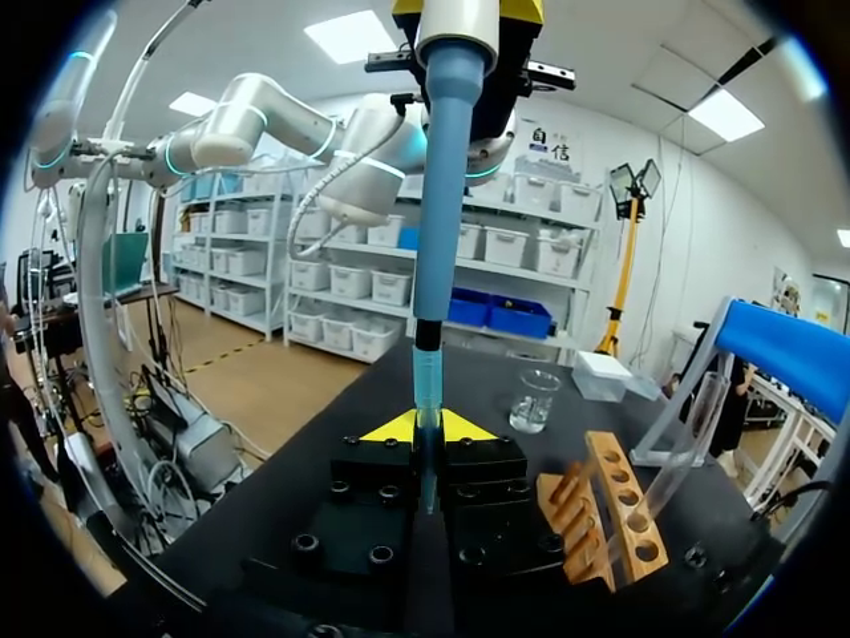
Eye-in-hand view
Please tell me the depth of the white box located at <506, 245> as seen from the camera. Use m. Answer: Approximately 1.75 meters.
I'm curious how wide the white box located at <506, 245> is. Use m. Answer: Approximately 0.25 meters.
